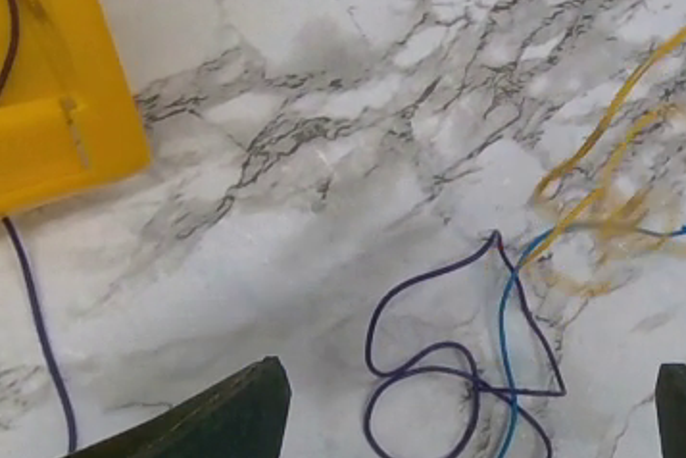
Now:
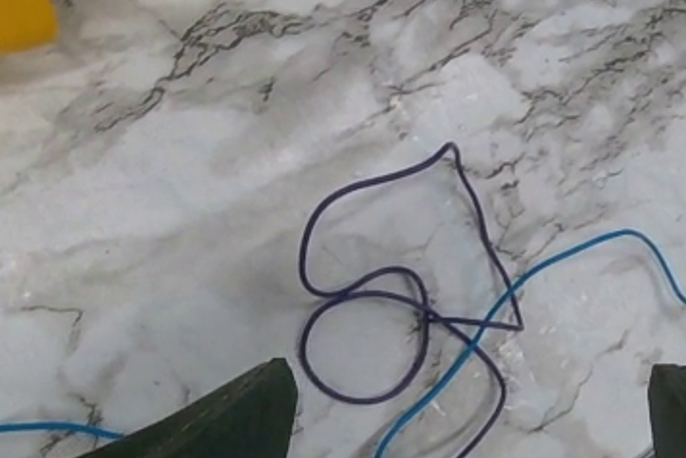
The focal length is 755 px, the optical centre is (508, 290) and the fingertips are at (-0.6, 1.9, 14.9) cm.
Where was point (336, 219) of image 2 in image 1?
[391, 303]
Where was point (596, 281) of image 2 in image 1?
[627, 340]
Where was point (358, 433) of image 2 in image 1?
out of view
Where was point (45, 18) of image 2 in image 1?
[139, 151]
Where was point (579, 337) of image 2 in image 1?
[614, 394]
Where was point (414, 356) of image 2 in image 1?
[466, 423]
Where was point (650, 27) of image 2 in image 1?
[664, 100]
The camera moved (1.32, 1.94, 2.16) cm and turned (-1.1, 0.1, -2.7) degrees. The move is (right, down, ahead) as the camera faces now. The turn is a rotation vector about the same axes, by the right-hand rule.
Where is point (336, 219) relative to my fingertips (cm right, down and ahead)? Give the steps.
Match in image 1: (391, 303)
Lens distortion: small
With the camera's turn undone = (391, 303) rotated by (1.1, -0.1, 2.7) degrees = (390, 283)
Parallax in y = 283 - 219 = 64 px
Pixels from centre = 283 - 290 = -7 px
Depth = (focal length * move down - pixels from centre * move ahead) / parallax = (755 * 1.94 - (-7) * 2.16) / 64 = (1464.7 - (-15.12)) / 64 = 1479.82 / 64 = 23.1 cm
Right of the camera = (x - centre x) * depth / focal length = (336 - 508) * 23.1 / 755 = -5.3 cm
Down from the camera = (y - centre y) * depth / focal length = (219 - 290) * 23.1 / 755 = -2.2 cm
Offset = (right, down, depth) - fingertips = (-5.3, -2.2, 23.1) - (-0.6, 1.9, 14.9) = (-4.7, -4.1, 8.2) cm
Between the fingers? no
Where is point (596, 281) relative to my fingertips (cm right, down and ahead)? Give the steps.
Match in image 1: (627, 340)
Lens distortion: small
With the camera's turn undone = (627, 340) rotated by (1.1, -0.1, 2.7) degrees = (623, 331)
Parallax in y = 331 - 281 = 50 px
Pixels from centre = 331 - 290 = 41 px
Depth = (focal length * move down - pixels from centre * move ahead) / parallax = (755 * 1.94 - 41 * 2.16) / 50 = (1464.7 - 88.56) / 50 = 1376.14 / 50 = 27.5 cm
Right of the camera = (x - centre x) * depth / focal length = (596 - 508) * 27.5 / 755 = 3.2 cm
Down from the camera = (y - centre y) * depth / focal length = (281 - 290) * 27.5 / 755 = -0.3 cm
Offset = (right, down, depth) - fingertips = (3.2, -0.3, 27.5) - (-0.6, 1.9, 14.9) = (3.8, -2.2, 12.6) cm
Between the fingers? no
